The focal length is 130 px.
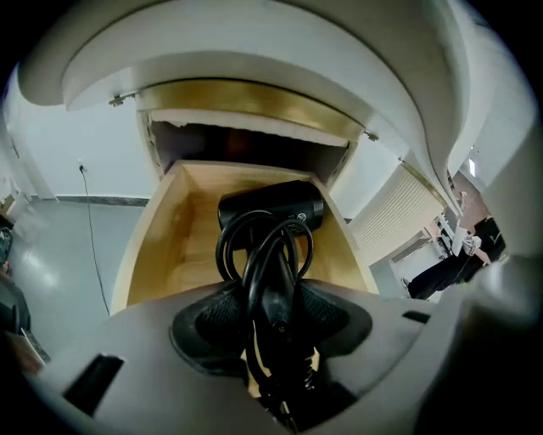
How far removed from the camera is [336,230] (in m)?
0.143

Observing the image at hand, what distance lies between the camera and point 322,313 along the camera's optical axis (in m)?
0.063

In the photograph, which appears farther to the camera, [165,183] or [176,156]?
[176,156]

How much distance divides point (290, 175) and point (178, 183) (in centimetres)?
15.3

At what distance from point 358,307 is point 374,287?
0.261ft

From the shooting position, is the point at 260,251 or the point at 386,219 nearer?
the point at 260,251

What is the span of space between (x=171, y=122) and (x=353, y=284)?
0.924ft

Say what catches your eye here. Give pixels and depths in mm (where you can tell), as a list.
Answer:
- black hair dryer (271, 211)
- open wooden drawer (167, 246): 114 mm

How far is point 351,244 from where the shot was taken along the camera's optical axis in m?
0.124

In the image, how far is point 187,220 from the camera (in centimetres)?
17.0

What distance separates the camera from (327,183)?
0.191 meters

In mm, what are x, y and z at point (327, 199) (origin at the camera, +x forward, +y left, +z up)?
(164, -75, 25)

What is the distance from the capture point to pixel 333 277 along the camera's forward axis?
0.141 metres

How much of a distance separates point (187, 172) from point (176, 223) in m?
0.070

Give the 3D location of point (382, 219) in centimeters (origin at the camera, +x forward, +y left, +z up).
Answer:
(49.0, -51.7, -1.0)

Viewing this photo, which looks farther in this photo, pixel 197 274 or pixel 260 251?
pixel 197 274

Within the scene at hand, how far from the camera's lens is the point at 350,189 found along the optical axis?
0.586 meters

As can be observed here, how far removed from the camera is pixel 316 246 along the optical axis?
17.8 centimetres
